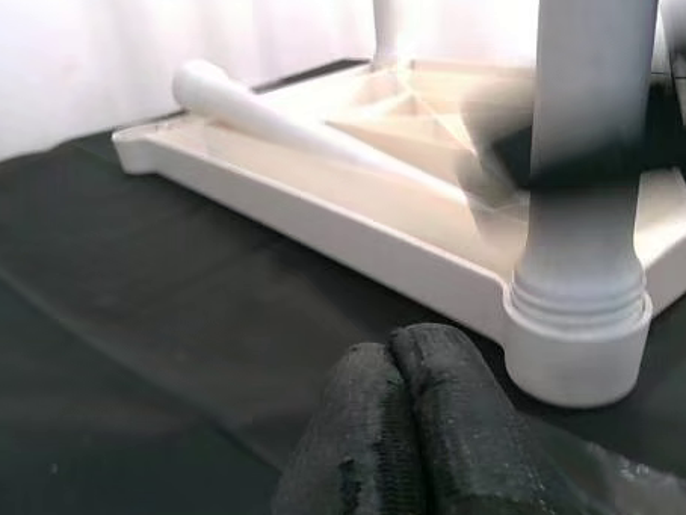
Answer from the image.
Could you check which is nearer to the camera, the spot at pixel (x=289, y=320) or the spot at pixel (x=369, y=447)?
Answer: Of the spot at pixel (x=289, y=320) and the spot at pixel (x=369, y=447), the shallower in depth is the spot at pixel (x=369, y=447).
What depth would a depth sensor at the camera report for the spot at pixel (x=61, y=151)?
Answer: The photo places the spot at pixel (x=61, y=151) at a depth of 71.8cm.
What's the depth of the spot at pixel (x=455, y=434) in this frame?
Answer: Along the camera's viewing axis, the spot at pixel (x=455, y=434) is 6.7cm out.
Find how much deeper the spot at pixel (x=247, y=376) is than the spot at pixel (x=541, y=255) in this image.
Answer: The range offset of the spot at pixel (x=247, y=376) beyond the spot at pixel (x=541, y=255) is 5.6cm.
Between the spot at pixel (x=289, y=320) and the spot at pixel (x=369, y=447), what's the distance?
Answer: The estimated distance from the spot at pixel (x=369, y=447) to the spot at pixel (x=289, y=320) is 26.9cm.
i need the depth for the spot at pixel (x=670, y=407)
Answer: Measured from the camera, the spot at pixel (x=670, y=407) is 24.1cm away.
